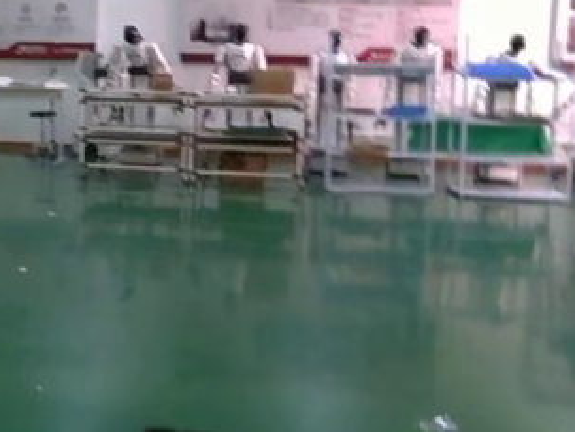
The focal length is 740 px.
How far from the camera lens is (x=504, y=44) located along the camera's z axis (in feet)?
22.993

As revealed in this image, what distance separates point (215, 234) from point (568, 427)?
250.5cm

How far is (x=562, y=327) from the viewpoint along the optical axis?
139.62 inches

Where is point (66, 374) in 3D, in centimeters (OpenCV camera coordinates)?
(-80.4, 57.9, 266.5)

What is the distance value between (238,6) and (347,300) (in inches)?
164.71

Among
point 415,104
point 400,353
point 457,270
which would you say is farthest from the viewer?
point 415,104

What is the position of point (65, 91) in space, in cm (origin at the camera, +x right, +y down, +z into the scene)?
(-215.8, -120.5, 691.9)

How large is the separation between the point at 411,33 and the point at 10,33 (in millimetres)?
3882

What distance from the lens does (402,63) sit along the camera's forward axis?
6.424m

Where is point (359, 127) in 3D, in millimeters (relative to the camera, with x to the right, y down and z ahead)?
(607, -778, 6552)

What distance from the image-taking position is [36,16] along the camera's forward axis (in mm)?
6919

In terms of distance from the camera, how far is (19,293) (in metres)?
3.401

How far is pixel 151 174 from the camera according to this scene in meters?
6.423

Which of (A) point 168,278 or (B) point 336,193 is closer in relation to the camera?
(A) point 168,278

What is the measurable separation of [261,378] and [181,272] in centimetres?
125.6

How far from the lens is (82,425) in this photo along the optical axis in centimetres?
234.7

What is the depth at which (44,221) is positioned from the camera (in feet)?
15.371

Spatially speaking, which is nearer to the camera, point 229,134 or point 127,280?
point 127,280

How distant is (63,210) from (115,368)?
2.497 m

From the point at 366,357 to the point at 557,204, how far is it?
3580 millimetres

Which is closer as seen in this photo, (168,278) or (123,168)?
(168,278)

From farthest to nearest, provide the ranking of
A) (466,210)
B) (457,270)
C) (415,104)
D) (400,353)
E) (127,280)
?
1. (415,104)
2. (466,210)
3. (457,270)
4. (127,280)
5. (400,353)

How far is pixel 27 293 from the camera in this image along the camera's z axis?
3409 mm
